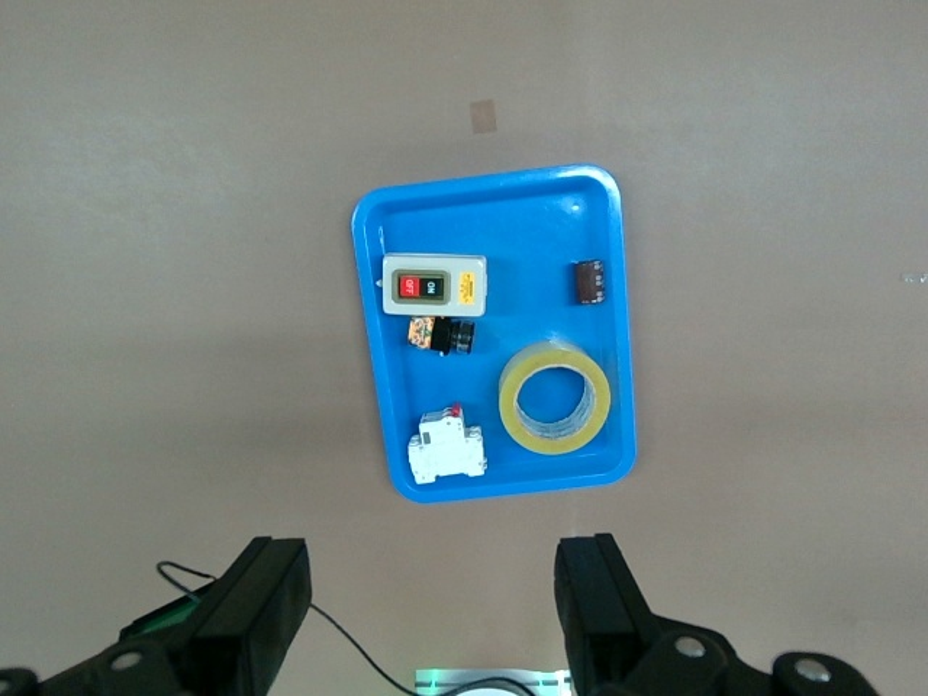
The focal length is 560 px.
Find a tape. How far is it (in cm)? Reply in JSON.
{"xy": [561, 435], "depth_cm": 58.0}
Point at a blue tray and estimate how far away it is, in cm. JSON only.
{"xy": [540, 221], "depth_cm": 57.2}
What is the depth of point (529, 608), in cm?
66.9
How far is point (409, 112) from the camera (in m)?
0.551
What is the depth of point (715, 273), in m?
0.581
